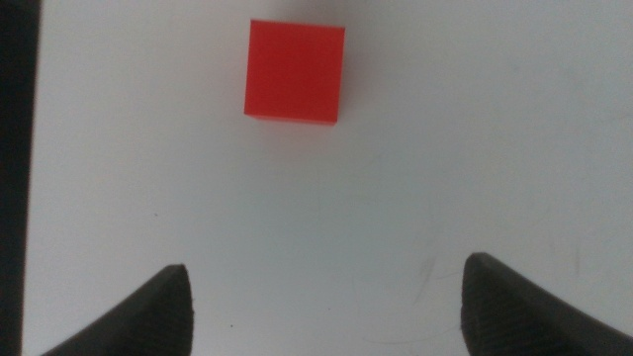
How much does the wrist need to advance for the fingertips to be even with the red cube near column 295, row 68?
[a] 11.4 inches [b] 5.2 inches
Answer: b
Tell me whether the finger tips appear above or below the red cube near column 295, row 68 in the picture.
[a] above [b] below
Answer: b
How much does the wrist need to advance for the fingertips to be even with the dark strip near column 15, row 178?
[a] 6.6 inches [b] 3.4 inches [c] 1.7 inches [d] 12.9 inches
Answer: a
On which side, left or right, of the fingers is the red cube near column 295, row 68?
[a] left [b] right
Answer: a
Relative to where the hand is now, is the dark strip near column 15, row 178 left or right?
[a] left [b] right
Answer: a
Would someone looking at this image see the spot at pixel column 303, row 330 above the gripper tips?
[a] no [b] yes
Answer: a
